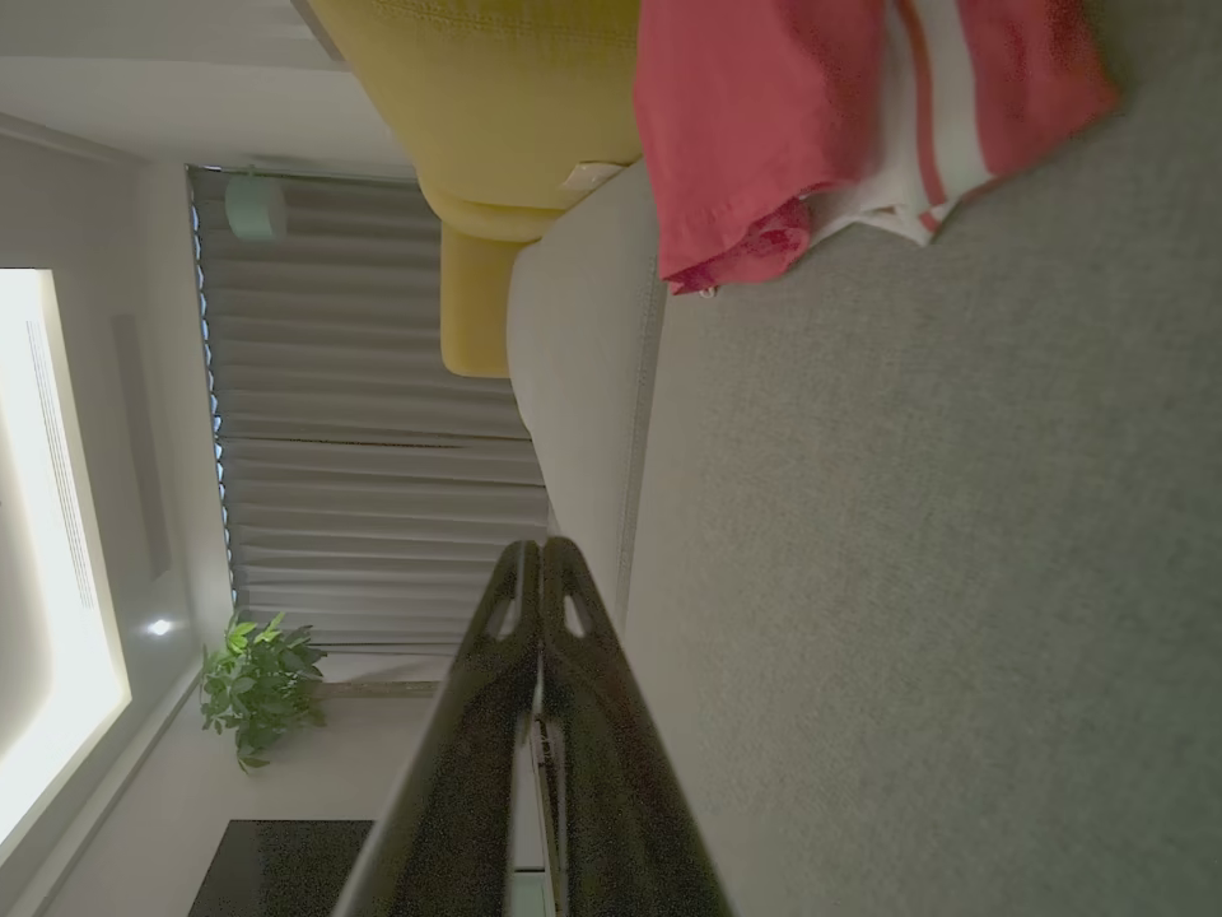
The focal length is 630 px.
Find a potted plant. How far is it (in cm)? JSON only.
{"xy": [260, 676], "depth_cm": 342.2}
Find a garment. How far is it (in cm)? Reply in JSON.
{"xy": [859, 106], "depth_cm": 14.5}
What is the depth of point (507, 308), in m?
2.716
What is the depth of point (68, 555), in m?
3.058
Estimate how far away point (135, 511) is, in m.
3.511
